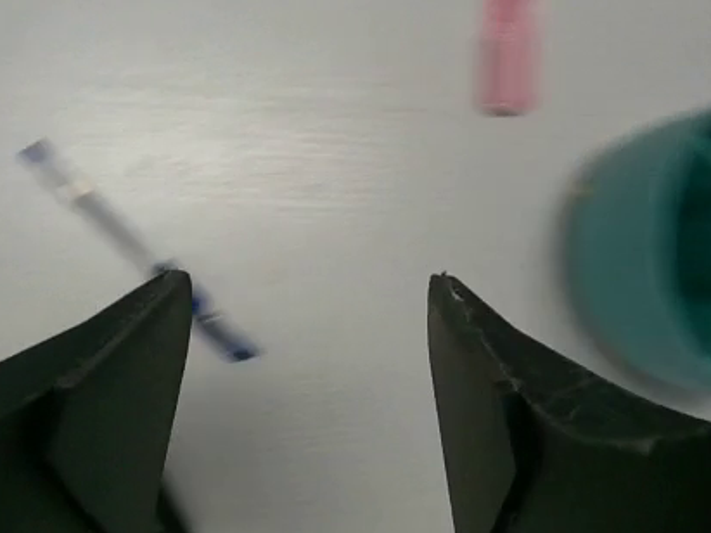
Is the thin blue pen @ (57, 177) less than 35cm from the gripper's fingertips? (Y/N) Y
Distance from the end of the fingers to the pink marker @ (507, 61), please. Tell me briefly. I estimate 27.5cm.
